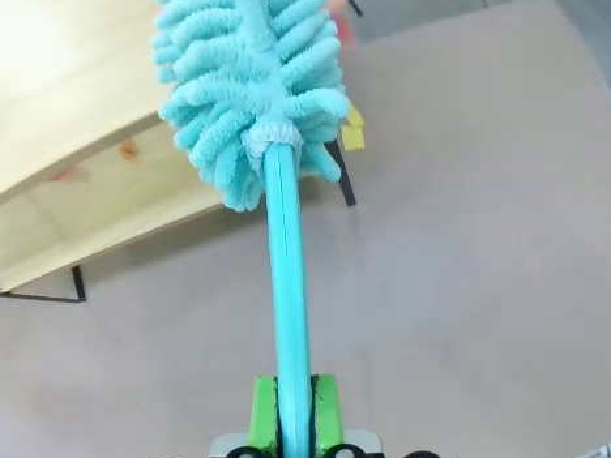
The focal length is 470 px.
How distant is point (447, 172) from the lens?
562 millimetres

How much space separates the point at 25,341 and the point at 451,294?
0.614 m

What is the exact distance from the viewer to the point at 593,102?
545 mm

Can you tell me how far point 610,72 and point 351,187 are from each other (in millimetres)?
1433

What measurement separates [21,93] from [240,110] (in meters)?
0.231

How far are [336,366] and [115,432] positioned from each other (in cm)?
32.2

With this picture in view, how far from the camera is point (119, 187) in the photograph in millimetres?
453

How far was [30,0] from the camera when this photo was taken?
0.299m

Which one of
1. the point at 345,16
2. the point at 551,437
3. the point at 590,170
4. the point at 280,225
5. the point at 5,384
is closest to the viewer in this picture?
the point at 280,225

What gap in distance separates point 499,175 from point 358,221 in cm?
18.7

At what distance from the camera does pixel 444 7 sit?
1.532 m

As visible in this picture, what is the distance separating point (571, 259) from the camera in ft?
1.706

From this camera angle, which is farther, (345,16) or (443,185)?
(345,16)

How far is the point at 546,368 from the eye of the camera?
504 millimetres

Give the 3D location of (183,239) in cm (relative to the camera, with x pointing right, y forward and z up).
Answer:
(-15.9, 60.3, -1.3)

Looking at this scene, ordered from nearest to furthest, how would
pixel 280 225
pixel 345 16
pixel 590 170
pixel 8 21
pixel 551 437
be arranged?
pixel 280 225 < pixel 8 21 < pixel 551 437 < pixel 590 170 < pixel 345 16

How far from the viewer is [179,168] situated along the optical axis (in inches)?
17.51

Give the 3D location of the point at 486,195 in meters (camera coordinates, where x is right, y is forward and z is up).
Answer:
(0.222, 0.550, 0.044)

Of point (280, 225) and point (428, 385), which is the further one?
point (428, 385)

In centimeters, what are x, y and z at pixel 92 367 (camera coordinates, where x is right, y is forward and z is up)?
(-29.8, 59.4, -19.2)

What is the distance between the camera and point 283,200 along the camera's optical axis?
14.0 cm

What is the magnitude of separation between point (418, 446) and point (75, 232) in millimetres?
462

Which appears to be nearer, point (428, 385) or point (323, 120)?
point (323, 120)
